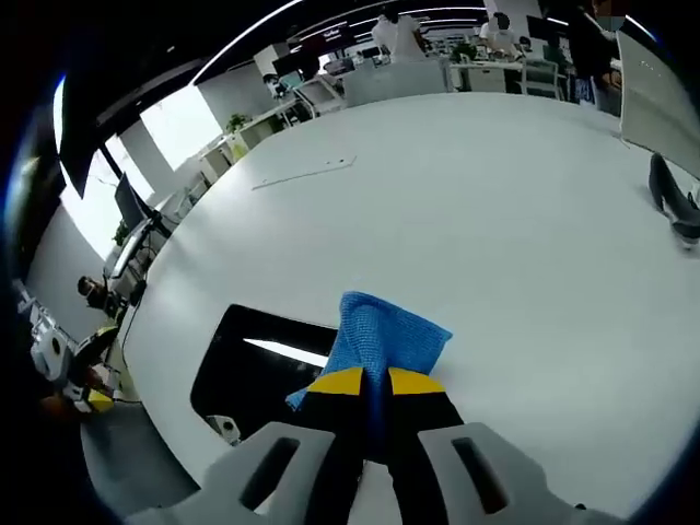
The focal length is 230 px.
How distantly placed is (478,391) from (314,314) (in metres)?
0.170

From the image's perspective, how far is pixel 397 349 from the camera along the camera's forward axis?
4.42 inches

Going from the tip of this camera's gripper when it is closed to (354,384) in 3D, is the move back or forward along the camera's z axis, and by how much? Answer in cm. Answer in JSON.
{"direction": "back", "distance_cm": 3.8}

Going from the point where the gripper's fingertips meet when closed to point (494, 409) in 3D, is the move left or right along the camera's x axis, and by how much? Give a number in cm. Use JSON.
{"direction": "right", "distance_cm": 8.6}

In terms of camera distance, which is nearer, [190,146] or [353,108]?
[353,108]

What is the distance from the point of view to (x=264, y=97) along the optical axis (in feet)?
13.660

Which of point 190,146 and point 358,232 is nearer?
point 358,232

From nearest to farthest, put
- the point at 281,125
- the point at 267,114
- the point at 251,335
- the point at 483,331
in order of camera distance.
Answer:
the point at 483,331 → the point at 251,335 → the point at 267,114 → the point at 281,125

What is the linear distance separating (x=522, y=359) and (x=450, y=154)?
34.8 cm

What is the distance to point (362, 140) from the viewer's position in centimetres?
51.3

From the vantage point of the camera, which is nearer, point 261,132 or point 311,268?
point 311,268

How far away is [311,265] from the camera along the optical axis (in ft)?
0.915

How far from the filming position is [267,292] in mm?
273

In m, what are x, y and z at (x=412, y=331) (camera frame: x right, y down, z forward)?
(0.026, 0.034, 0.114)

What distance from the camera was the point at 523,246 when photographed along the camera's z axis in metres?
0.200

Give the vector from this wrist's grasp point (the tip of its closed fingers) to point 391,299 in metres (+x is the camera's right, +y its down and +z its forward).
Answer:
(0.015, -0.024, 0.086)

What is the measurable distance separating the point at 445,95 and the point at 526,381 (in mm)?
936

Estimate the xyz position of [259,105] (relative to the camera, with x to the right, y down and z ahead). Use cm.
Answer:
(-252.9, -393.4, 421.8)

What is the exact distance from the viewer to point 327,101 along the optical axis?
1701mm

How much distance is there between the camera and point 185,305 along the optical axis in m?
0.325

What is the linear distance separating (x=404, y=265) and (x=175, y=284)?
491 millimetres

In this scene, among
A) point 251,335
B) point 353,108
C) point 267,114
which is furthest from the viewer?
point 267,114

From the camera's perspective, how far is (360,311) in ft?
0.383

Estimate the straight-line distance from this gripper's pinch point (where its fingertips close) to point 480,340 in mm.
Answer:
91

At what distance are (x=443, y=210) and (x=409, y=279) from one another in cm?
10.9

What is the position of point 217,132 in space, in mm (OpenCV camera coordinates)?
(-3273, -2985, 3758)

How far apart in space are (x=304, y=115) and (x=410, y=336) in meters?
4.499
